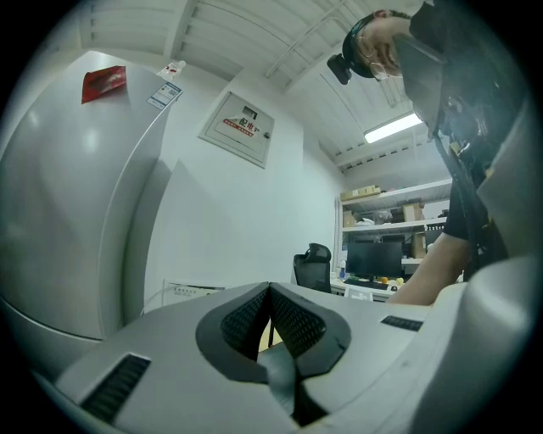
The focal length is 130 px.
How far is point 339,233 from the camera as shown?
1747mm

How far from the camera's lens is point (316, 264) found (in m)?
1.07

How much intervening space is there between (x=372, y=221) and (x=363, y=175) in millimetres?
1212

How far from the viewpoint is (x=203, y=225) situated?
59.4cm

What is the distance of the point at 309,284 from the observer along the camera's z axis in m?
0.94

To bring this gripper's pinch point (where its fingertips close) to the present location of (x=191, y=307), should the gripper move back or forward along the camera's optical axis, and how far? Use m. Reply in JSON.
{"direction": "back", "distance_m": 0.048}

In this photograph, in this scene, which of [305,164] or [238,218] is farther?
[305,164]

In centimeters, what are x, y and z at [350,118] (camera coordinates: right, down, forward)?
(114.9, -143.1, 137.0)

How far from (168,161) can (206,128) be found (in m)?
0.33

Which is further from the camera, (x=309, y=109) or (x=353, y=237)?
(x=353, y=237)

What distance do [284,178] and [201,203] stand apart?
0.63 metres

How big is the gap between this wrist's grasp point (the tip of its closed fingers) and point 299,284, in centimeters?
91.0

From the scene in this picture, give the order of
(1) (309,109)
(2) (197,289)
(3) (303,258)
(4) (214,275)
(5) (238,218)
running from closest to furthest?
(2) (197,289) < (4) (214,275) < (5) (238,218) < (3) (303,258) < (1) (309,109)

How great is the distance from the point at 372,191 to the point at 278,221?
144.8 cm

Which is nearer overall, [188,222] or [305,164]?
[188,222]

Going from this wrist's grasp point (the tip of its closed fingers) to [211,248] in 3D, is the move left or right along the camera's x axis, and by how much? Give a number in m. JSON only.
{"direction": "left", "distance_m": 0.305}

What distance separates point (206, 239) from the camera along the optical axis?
596 millimetres

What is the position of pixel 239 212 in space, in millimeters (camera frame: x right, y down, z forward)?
(-176, -33, 718)

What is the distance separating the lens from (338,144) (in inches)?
74.88

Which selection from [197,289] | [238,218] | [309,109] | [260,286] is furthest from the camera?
[309,109]

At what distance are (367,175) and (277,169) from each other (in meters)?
2.20

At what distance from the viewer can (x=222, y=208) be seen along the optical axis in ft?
2.17

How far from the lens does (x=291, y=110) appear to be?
117.7 cm

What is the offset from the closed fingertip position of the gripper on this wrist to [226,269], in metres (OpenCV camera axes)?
(-0.240, 0.221, 0.528)

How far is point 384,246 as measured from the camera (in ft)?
3.47

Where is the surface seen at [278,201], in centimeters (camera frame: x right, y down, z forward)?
(5.9, -11.9, 90.2)

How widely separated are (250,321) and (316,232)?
1541 mm
